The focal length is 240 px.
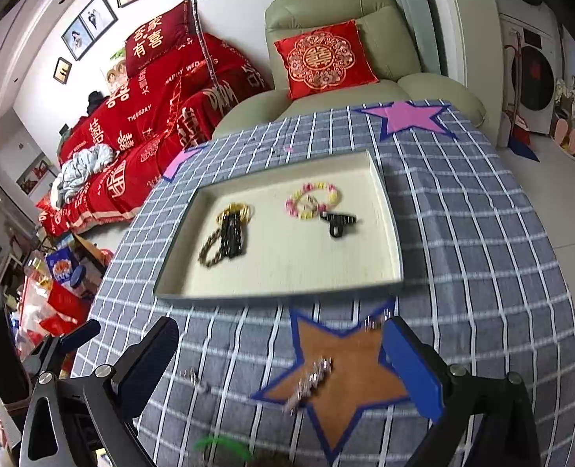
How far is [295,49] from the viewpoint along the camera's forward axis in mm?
894

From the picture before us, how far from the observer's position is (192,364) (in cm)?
22.9

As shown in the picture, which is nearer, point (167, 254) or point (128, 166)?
point (167, 254)

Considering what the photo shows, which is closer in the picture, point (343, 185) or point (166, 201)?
point (343, 185)

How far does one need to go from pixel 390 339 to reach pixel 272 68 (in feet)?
4.625

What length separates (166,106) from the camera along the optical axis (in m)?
1.409

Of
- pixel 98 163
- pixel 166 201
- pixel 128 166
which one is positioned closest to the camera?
pixel 166 201

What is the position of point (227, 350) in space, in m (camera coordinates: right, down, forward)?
(-0.063, 0.124, 0.230)

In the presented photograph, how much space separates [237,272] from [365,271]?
15.1cm

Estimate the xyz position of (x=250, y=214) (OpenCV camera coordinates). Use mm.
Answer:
(-54, -29, 351)

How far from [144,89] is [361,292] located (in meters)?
1.998

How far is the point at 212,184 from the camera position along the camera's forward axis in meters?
0.394

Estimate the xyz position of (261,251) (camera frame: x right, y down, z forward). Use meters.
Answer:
(-0.032, 0.023, 0.298)

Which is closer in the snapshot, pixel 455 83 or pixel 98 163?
pixel 455 83

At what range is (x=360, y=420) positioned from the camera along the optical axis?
15.0 centimetres

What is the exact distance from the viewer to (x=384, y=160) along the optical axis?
34.3 cm

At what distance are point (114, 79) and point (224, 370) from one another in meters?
2.370

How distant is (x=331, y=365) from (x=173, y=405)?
185 mm

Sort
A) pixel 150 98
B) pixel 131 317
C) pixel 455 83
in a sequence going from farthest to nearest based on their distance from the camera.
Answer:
pixel 150 98
pixel 455 83
pixel 131 317

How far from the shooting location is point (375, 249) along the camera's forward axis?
0.828 ft

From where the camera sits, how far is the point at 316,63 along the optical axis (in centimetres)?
87.2

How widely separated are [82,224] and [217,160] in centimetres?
197.7

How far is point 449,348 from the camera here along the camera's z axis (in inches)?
6.35
